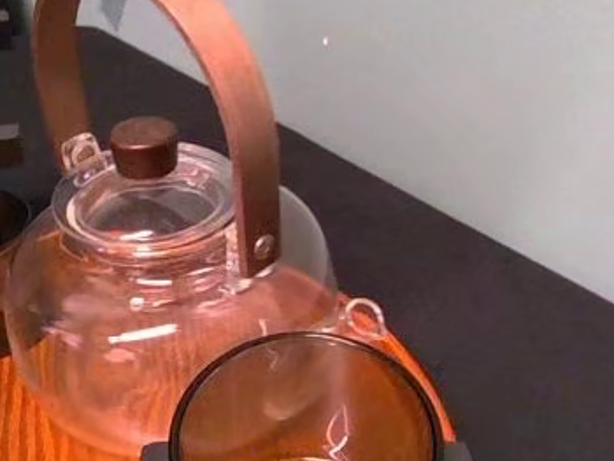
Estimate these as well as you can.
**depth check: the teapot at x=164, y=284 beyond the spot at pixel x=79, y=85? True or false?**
false

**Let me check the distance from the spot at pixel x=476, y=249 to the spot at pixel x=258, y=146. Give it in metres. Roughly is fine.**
0.23 m

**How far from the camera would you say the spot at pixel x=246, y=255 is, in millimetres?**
244 mm

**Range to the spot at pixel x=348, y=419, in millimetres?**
201 mm

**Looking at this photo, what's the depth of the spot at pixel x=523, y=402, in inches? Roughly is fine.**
12 in

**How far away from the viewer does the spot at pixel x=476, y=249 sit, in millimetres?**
418 mm

